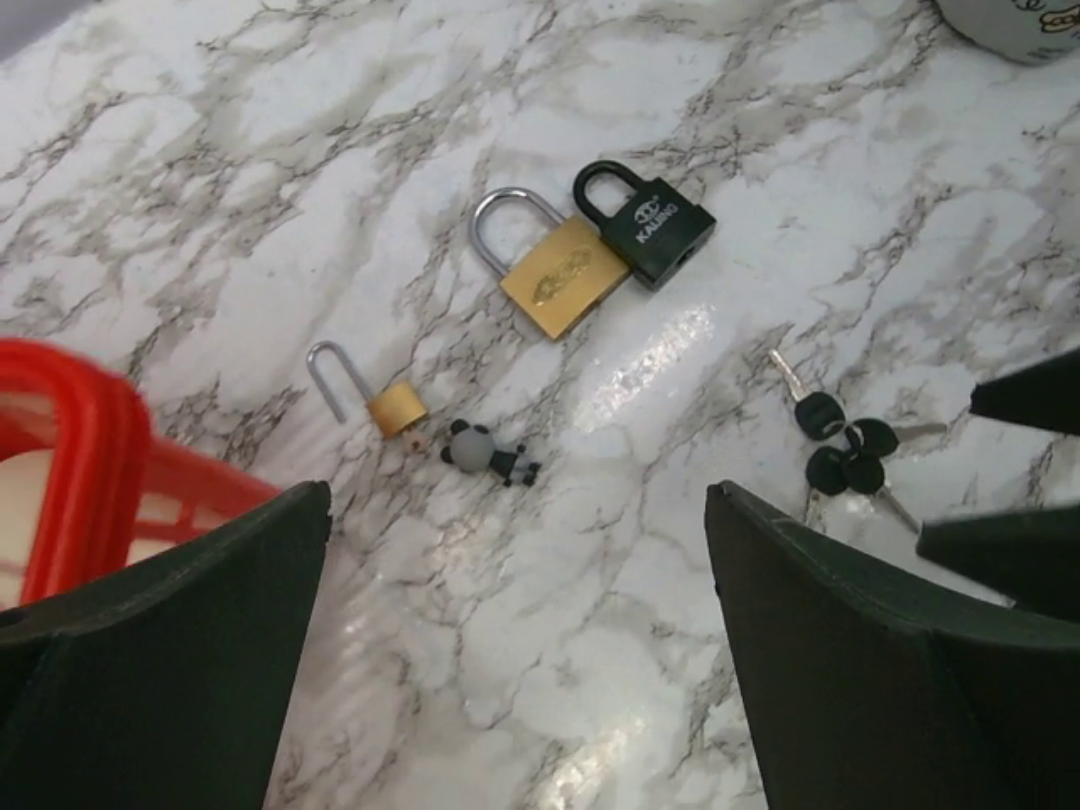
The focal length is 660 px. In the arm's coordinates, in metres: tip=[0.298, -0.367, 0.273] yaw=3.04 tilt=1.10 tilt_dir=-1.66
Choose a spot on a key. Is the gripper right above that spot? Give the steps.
Key: pixel (819, 414)
Going straight down, the gripper lands at: (540, 538)
Gap right in the image ≈ 0.167 m
Gap up in the image ≈ 0.073 m
Image right, in the arm's axes = (cos(yaw), sin(yaw)) = (cos(3.04), sin(3.04)) = (-0.995, 0.101)
Image up, in the arm's axes = (-sin(yaw), cos(yaw)) = (-0.101, -0.995)
Move = gap right × image right + gap up × image up = 0.167 × (-0.995, 0.101) + 0.073 × (-0.101, -0.995) = (-0.174, -0.056) m
Goal = tip + move = (0.298, -0.367) + (-0.174, -0.056) = (0.124, -0.423) m
Length of the move = √((-0.174)² + (-0.056)²) = 0.183 m
Lined up (within 0.02 m)? 0.183 ≥ 0.02, so no
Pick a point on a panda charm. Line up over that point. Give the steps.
Panda charm: pixel (469, 451)
Going straight down, the gripper lands at: (540, 538)
Gap right in the image ≈ -0.040 m
Gap up in the image ≈ 0.049 m
Image right, in the arm's axes = (cos(yaw), sin(yaw)) = (cos(3.04), sin(3.04)) = (-0.995, 0.101)
Image up, in the arm's axes = (-sin(yaw), cos(yaw)) = (-0.101, -0.995)
Move = gap right × image right + gap up × image up = -0.040 × (-0.995, 0.101) + 0.049 × (-0.101, -0.995) = (0.035, -0.053) m
Goal = tip + move = (0.298, -0.367) + (0.035, -0.053) = (0.333, -0.420) m
Length of the move = √(0.035² + (-0.053)²) = 0.064 m
Lined up already (within 0.02 m)? 0.064 ≥ 0.02, so no
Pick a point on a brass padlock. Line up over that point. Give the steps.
Brass padlock: pixel (567, 274)
Going straight down, the gripper lands at: (540, 538)
Gap right in the image ≈ 0.017 m
Gap up in the image ≈ 0.159 m
Image right, in the arm's axes = (cos(yaw), sin(yaw)) = (cos(3.04), sin(3.04)) = (-0.995, 0.101)
Image up, in the arm's axes = (-sin(yaw), cos(yaw)) = (-0.101, -0.995)
Move = gap right × image right + gap up × image up = 0.017 × (-0.995, 0.101) + 0.159 × (-0.101, -0.995) = (-0.033, -0.156) m
Goal = tip + move = (0.298, -0.367) + (-0.033, -0.156) = (0.265, -0.523) m
Length of the move = √((-0.033)² + (-0.156)²) = 0.159 m
Lined up already (within 0.02 m)? 0.159 ≥ 0.02, so no
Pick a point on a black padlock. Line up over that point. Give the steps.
Black padlock: pixel (658, 228)
Going straight down, the gripper lands at: (540, 538)
Gap right in the image ≈ 0.072 m
Gap up in the image ≈ 0.182 m
Image right, in the arm's axes = (cos(yaw), sin(yaw)) = (cos(3.04), sin(3.04)) = (-0.995, 0.101)
Image up, in the arm's axes = (-sin(yaw), cos(yaw)) = (-0.101, -0.995)
Move = gap right × image right + gap up × image up = 0.072 × (-0.995, 0.101) + 0.182 × (-0.101, -0.995) = (-0.090, -0.174) m
Goal = tip + move = (0.298, -0.367) + (-0.090, -0.174) = (0.208, -0.541) m
Length of the move = √((-0.090)² + (-0.174)²) = 0.196 m
Lined up already (within 0.02 m)? 0.196 ≥ 0.02, so no
